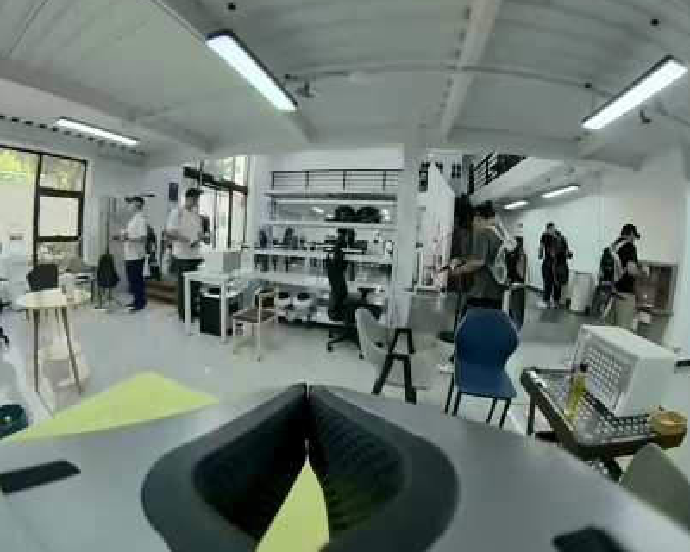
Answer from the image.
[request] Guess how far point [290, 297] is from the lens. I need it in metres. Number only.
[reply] 4.48
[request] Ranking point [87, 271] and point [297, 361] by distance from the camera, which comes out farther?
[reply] point [87, 271]
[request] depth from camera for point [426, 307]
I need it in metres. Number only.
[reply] 4.59
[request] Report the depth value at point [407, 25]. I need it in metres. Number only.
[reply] 1.81
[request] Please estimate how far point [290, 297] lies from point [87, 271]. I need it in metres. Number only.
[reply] 4.18
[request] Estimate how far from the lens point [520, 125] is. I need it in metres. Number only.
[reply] 3.48
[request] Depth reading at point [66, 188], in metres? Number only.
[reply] 3.73
